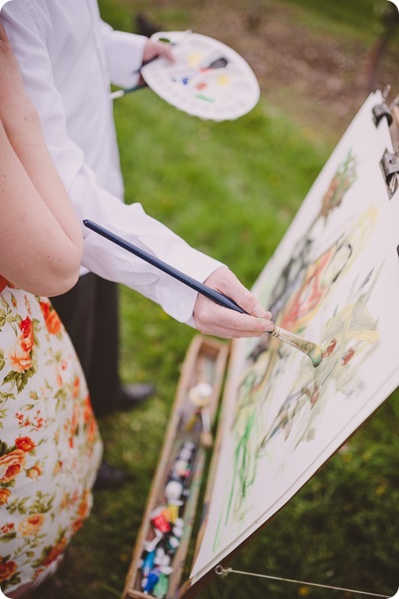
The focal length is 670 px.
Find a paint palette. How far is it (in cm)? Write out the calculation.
Pixel: (203, 77)
Endpoints: (158, 59), (257, 100)
Size in pixels = √((257 − 158)² + (100 − 59)²) = 107 px
Actual size ≈ 21.2 cm
Distance = focal length × actual size ÷ size in pixels = 670 × 21.2 ÷ 107 = 132.7 cm
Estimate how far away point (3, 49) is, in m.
0.916
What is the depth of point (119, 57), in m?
1.324
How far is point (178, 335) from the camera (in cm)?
191.9
